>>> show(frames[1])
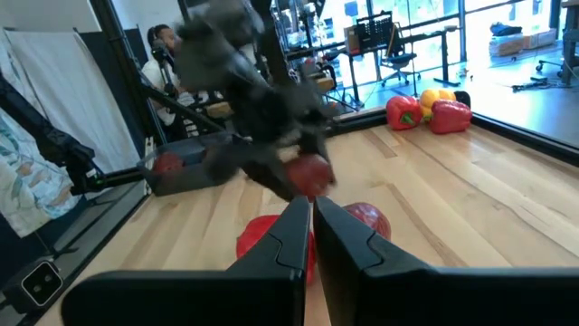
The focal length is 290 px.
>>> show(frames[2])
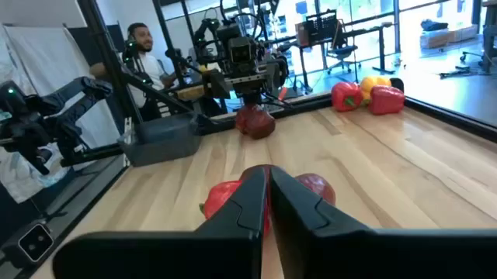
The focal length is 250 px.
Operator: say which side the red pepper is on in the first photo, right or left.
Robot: Right
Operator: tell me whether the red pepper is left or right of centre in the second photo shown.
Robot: Right
